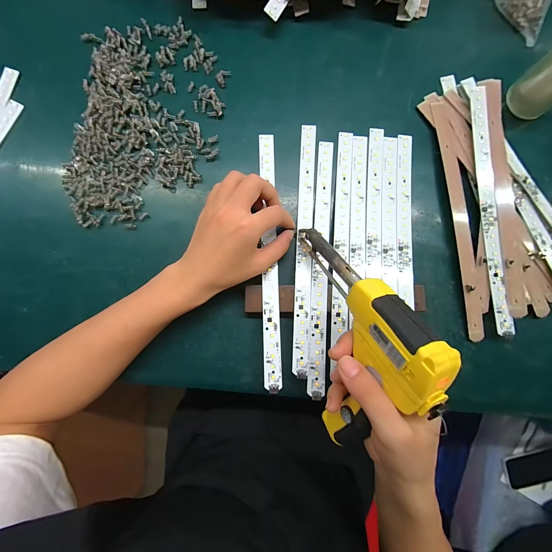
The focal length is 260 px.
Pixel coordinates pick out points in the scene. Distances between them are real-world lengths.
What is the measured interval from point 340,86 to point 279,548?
1.542ft

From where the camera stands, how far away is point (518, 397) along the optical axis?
0.980 feet

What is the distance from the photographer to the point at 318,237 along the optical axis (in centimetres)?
25.7

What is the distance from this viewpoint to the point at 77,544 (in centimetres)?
15.9

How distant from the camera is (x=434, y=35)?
0.34m

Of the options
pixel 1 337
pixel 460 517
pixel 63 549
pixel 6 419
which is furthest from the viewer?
pixel 460 517

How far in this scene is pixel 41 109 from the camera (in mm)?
309

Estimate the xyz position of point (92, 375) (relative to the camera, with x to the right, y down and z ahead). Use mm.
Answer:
(-172, 93, 247)

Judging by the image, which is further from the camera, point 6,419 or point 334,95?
point 334,95

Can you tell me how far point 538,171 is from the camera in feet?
1.11

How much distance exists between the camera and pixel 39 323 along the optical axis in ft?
0.96

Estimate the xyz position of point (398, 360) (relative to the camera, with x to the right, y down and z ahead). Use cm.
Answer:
(7.8, 5.4, 16.9)

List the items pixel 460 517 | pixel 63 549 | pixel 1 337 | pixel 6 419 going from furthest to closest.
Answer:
pixel 460 517 > pixel 1 337 > pixel 6 419 > pixel 63 549

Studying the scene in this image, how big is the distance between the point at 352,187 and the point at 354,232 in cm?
5.5

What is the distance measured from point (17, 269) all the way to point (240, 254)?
256 millimetres

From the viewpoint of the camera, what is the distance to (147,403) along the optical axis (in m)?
0.94

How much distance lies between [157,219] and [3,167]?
0.18m

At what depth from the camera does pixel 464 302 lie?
0.992 feet

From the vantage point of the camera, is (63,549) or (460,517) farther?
(460,517)

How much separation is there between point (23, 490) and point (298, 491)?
23.3cm

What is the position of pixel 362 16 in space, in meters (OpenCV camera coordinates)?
(0.109, -0.326, 0.333)

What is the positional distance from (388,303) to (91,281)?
0.30 m
